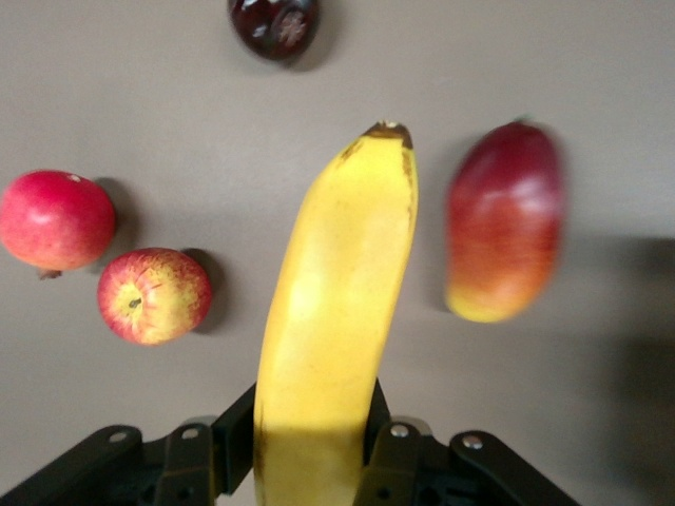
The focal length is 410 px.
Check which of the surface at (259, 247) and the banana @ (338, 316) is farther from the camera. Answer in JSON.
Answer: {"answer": "surface at (259, 247)"}
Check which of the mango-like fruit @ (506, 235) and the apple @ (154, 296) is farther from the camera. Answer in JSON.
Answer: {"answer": "apple"}
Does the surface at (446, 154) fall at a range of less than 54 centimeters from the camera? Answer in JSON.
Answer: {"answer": true}
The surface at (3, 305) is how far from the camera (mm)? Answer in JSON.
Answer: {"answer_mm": 406}
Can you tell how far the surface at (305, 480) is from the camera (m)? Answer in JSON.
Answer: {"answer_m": 0.122}
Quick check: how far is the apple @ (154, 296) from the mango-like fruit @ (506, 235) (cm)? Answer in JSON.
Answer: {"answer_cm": 23.1}
